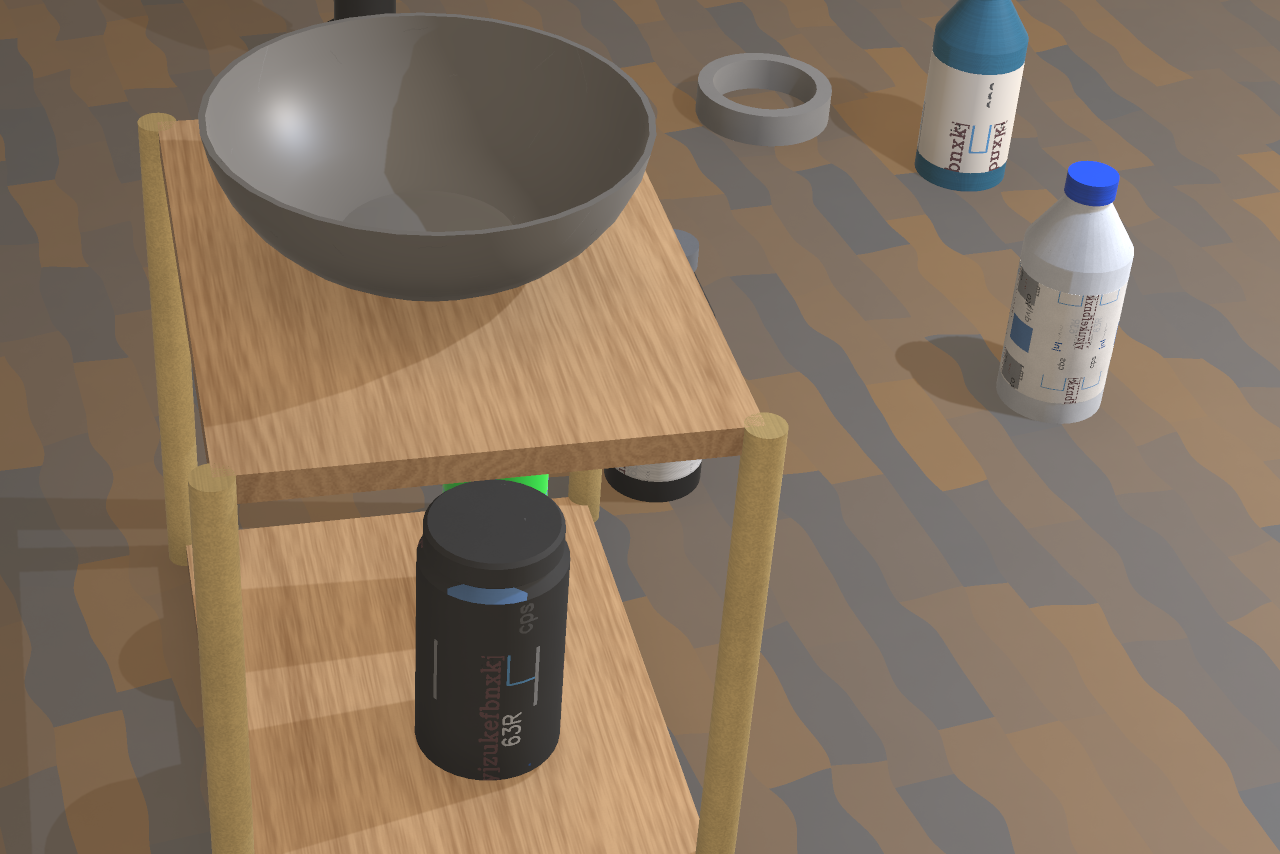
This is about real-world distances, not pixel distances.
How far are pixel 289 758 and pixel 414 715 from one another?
2.63 inches

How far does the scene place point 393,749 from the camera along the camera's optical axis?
1.129m

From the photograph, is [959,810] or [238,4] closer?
[959,810]

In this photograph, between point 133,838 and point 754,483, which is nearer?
point 754,483

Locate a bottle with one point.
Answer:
(1067, 302)

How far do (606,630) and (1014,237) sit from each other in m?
0.520

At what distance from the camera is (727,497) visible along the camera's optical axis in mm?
1330

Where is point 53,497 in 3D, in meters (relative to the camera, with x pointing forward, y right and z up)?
(1.291, -0.327, -0.039)

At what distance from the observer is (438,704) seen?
1.090 metres

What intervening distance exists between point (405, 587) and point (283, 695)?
102mm

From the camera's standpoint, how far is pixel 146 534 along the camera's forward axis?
1270 millimetres

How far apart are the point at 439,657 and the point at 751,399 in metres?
0.220

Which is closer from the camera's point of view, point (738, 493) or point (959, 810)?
point (738, 493)

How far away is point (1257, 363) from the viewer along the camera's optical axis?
147.8 centimetres

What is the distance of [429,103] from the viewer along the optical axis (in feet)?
3.526

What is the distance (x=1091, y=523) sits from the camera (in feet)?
4.372

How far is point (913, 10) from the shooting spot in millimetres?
1858

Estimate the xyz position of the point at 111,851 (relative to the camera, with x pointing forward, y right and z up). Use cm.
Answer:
(108.3, -24.7, -19.8)
